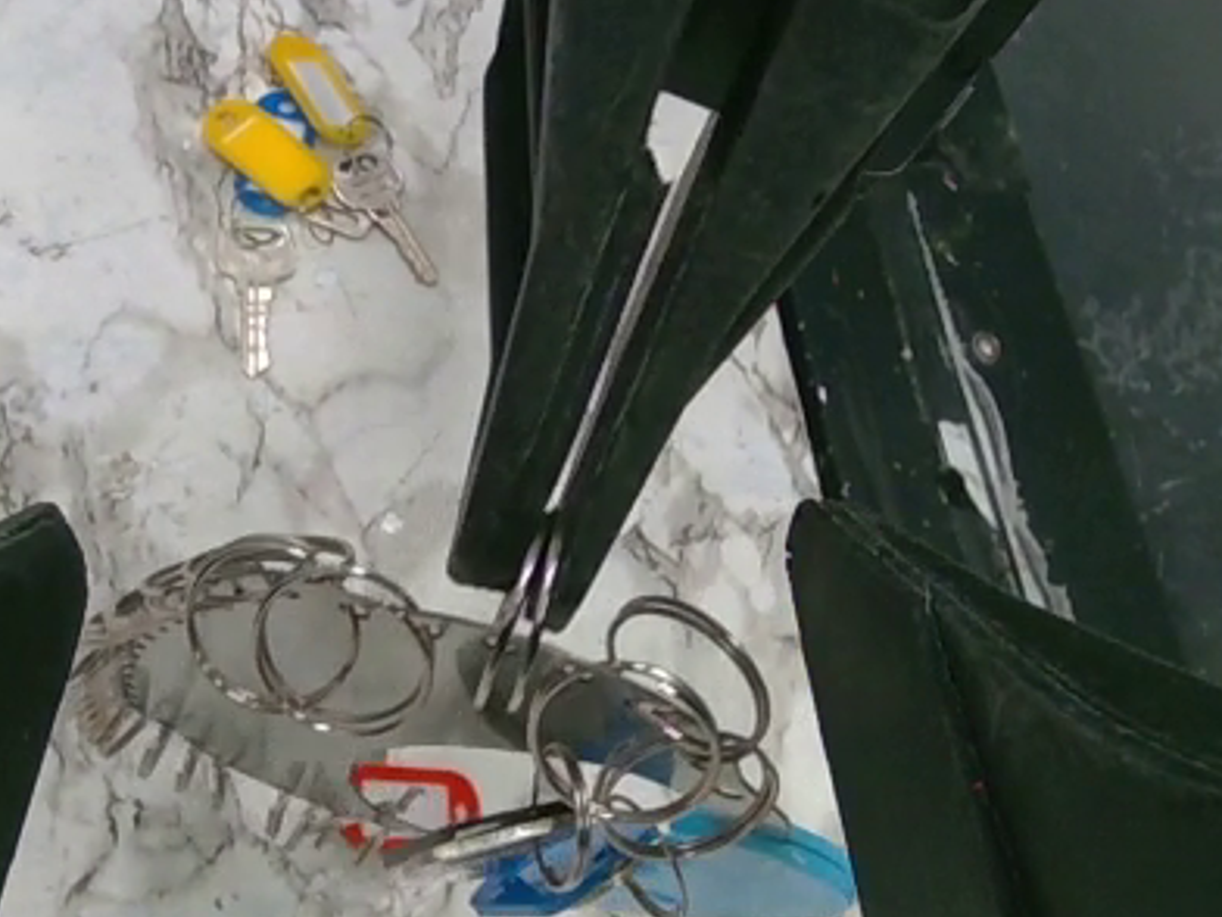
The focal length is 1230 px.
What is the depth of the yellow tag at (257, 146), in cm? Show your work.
Real size ≈ 4.8 cm
Edges: (209, 111), (325, 196)
Size in the image = √((325 − 209)² + (196 − 111)²) = 144 px
Depth = focal length × real size ÷ size in the image = 1230 × 4.8 ÷ 144 = 41.0 cm
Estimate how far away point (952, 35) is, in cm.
11.2
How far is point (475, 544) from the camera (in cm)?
13.6
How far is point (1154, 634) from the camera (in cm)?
43.3
